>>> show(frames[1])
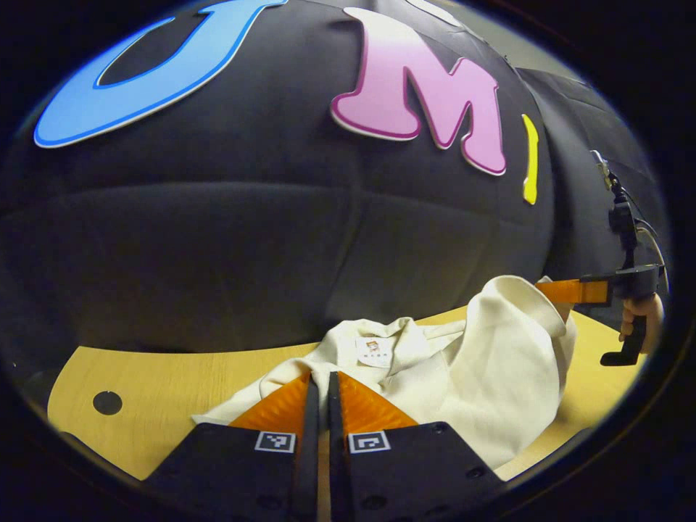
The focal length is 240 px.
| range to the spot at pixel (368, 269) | 278 mm |
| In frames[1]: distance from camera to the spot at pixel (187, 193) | 163 mm |
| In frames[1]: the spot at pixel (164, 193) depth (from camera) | 153 mm |
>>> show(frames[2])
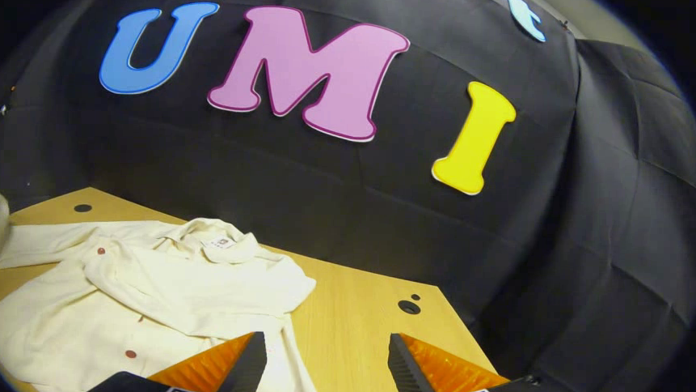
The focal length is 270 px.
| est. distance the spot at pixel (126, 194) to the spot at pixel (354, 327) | 696 mm |
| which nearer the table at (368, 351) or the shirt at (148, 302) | the shirt |
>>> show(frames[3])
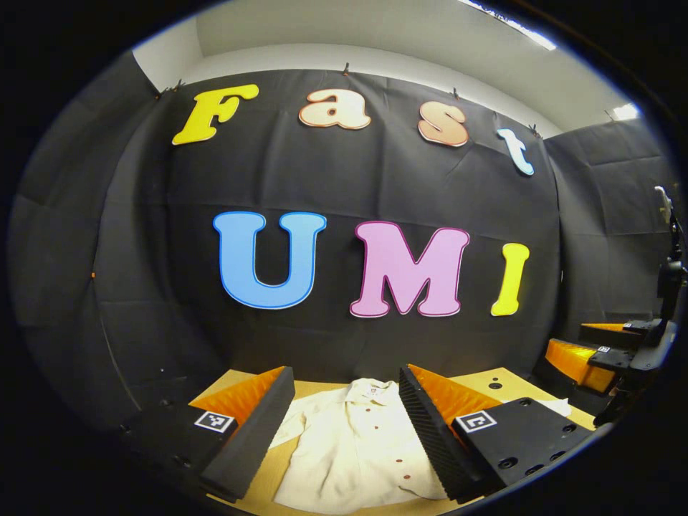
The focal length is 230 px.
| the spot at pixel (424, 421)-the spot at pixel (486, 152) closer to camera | the spot at pixel (424, 421) |
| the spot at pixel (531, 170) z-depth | 640 mm |
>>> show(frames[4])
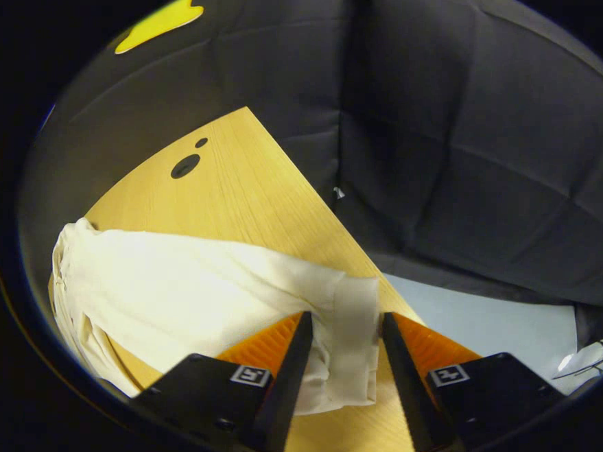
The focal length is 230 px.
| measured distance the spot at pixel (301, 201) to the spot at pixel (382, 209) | 437 mm |
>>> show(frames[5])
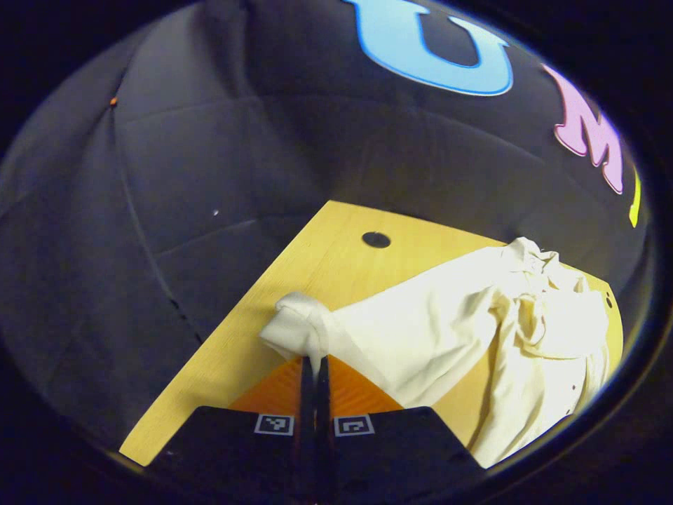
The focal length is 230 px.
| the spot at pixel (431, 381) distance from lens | 170 mm |
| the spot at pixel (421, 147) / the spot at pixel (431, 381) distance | 404 mm |
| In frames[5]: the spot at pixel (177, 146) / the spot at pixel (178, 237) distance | 224 mm |
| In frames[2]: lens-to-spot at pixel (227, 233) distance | 559 mm |
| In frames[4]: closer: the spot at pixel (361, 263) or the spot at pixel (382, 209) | the spot at pixel (361, 263) |
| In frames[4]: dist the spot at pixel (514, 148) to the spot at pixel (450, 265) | 431 mm |
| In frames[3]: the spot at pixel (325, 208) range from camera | 643 mm |
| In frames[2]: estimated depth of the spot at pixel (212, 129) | 474 mm |
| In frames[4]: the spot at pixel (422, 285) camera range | 674 mm |
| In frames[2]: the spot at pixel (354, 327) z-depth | 373 mm |
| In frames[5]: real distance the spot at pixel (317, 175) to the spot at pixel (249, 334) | 382 mm |
